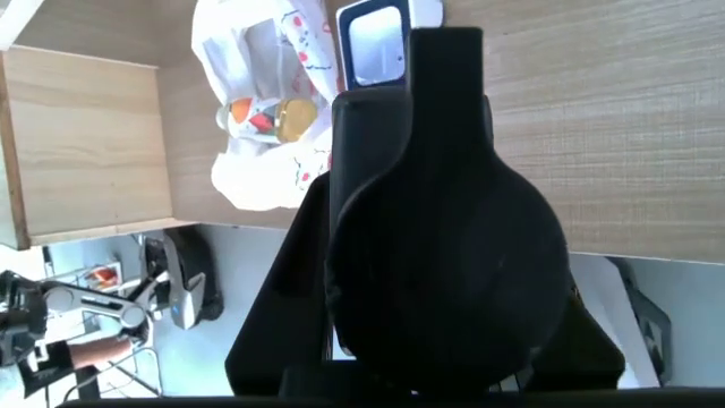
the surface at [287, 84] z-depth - 21.0 inches
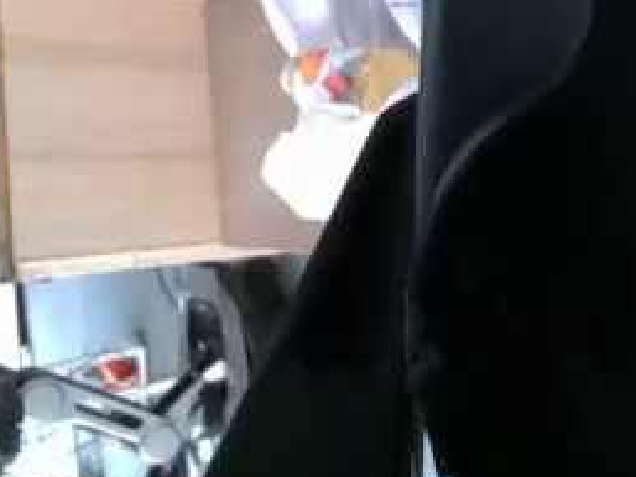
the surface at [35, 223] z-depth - 40.2 inches
